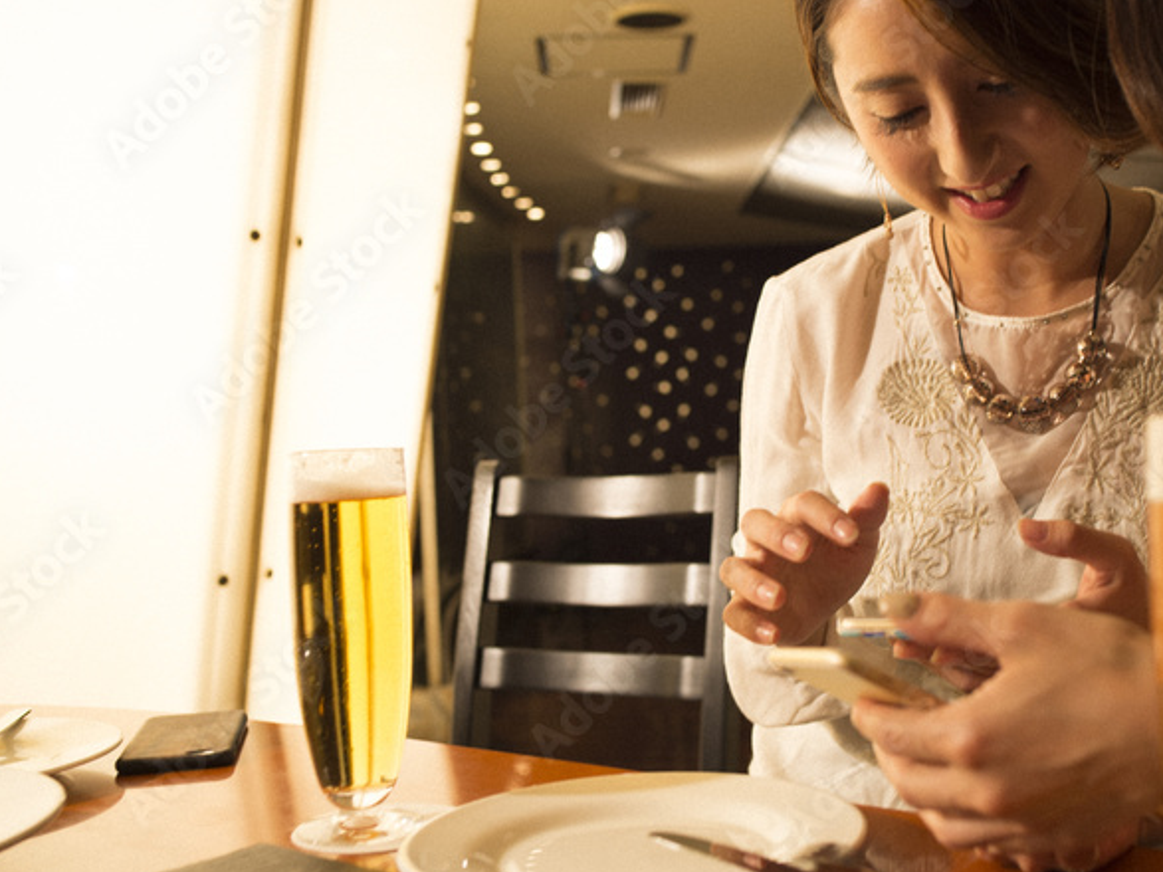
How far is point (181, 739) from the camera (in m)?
1.146
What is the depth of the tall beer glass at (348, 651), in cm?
89.8
